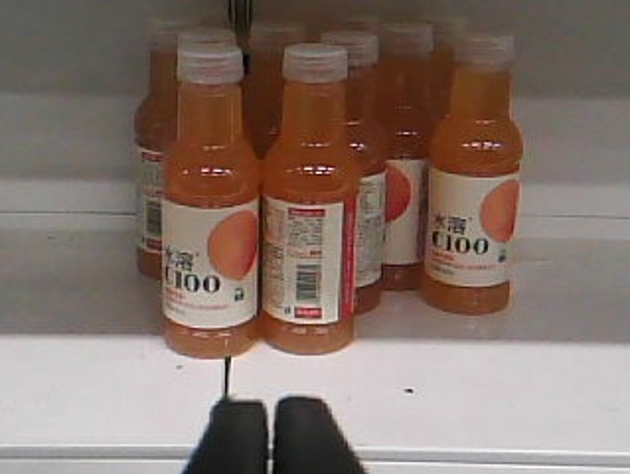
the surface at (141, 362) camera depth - 624 mm.
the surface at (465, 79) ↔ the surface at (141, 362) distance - 288 mm.
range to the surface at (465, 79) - 673 mm.
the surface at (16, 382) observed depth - 592 mm.
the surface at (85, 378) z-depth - 602 mm.
